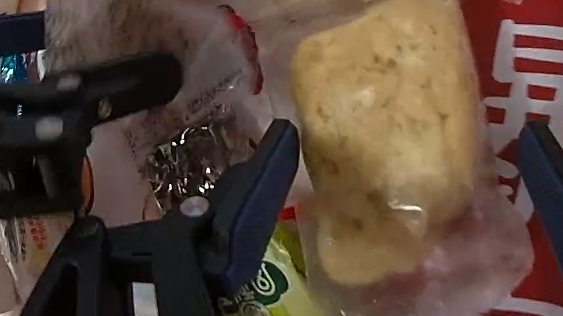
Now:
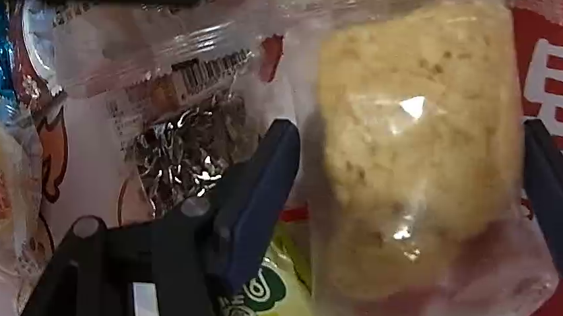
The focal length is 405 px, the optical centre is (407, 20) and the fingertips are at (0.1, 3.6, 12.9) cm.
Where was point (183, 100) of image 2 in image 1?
[187, 120]
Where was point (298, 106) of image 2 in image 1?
[275, 111]
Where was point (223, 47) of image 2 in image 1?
[212, 68]
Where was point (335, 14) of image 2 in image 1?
[299, 22]
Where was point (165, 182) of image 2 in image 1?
[176, 195]
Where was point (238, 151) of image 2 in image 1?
[234, 158]
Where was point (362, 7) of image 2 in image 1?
[322, 13]
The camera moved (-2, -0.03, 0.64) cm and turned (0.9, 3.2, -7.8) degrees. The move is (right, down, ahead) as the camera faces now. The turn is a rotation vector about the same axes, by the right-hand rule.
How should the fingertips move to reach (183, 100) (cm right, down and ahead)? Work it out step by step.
Same point in image 1: (187, 120)
Lens distortion: too large to triangulate
Depth ≈ 12.3 cm
Right of the camera ≈ -7.8 cm
Down from the camera ≈ 2.8 cm
Offset = (right, down, depth) − fingertips = (-7.8, 2.8, 12.3) − (0.1, 3.6, 12.9) = (-7.9, -0.8, -0.6) cm
If I closed now, would that point be between the fingertips? no
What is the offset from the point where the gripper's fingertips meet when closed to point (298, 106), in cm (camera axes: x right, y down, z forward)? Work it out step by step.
Same point in image 1: (275, 111)
Lens distortion: small
Without the rotation = (275, 111) rotated by (-0.9, -3.2, 7.8) degrees = (237, 99)
Parallax in x = 237 − 298 = -61 px
Pixels from centre = 237 − 407 = -170 px
Depth = (focal length × move right − pixels from centre × move ahead) ÷ parallax = (405 × (-2) − (-170) × 0.64) ÷ (-61) = (-810 − (-108.8)) ÷ (-61) = -701.2 ÷ (-61) = 11.5 cm
Right of the camera ≈ -3.2 cm
Down from the camera ≈ 2.6 cm
Offset = (right, down, depth) − fingertips = (-3.2, 2.6, 11.5) − (0.1, 3.6, 12.9) = (-3.3, -1.0, -1.4) cm
If I closed now, would that point be between the fingertips? maybe
